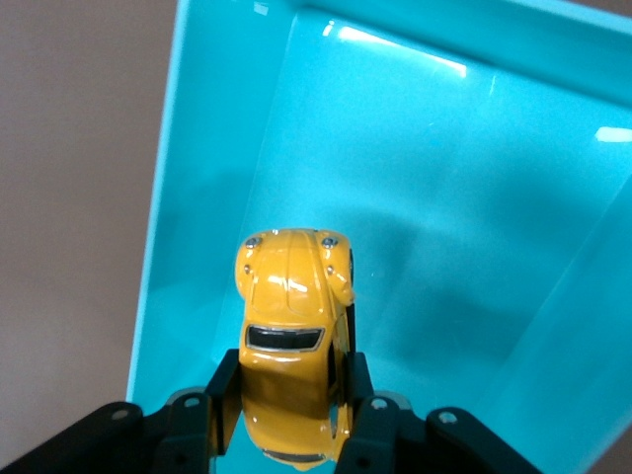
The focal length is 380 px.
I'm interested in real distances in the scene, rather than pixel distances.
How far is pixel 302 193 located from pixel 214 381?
170 millimetres

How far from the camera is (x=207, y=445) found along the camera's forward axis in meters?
0.093

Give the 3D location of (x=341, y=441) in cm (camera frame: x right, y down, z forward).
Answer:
(0.9, 7.8, 14.9)

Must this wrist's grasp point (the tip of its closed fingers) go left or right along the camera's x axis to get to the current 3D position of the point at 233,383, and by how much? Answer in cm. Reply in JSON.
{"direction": "left", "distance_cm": 2.1}

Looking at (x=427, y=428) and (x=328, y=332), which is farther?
(x=328, y=332)

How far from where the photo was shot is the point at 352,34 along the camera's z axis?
0.775ft

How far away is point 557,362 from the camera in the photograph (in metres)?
0.222

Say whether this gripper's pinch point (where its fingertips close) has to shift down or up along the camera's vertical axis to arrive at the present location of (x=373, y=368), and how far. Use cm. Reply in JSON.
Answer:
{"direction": "down", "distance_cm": 4.2}

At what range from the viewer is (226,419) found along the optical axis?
13.0 cm

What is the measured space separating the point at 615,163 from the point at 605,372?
11.7cm

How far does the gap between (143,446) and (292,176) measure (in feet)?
0.665

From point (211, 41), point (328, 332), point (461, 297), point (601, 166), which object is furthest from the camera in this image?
point (461, 297)

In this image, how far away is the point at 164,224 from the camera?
0.711 ft

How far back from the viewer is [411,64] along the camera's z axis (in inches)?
9.17

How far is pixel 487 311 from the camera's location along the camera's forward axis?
0.267m

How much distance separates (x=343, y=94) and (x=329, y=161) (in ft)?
0.147

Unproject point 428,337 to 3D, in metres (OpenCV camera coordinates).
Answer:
(0.082, 0.072, 0.287)

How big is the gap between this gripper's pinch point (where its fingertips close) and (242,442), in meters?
0.173

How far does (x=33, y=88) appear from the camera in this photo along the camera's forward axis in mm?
310

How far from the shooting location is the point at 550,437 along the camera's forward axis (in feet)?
0.667

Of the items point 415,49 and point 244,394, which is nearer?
point 244,394

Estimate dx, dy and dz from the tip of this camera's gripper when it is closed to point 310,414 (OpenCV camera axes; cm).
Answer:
(0.7, 0.1, -2.4)

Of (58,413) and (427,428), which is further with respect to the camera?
(58,413)

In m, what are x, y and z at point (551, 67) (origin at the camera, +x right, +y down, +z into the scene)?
(0.118, -0.088, 0.192)

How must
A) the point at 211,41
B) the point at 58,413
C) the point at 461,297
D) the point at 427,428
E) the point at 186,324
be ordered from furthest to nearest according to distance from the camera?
the point at 58,413, the point at 186,324, the point at 461,297, the point at 211,41, the point at 427,428

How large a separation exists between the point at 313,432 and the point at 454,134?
0.189 meters

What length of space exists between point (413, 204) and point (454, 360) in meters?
0.124
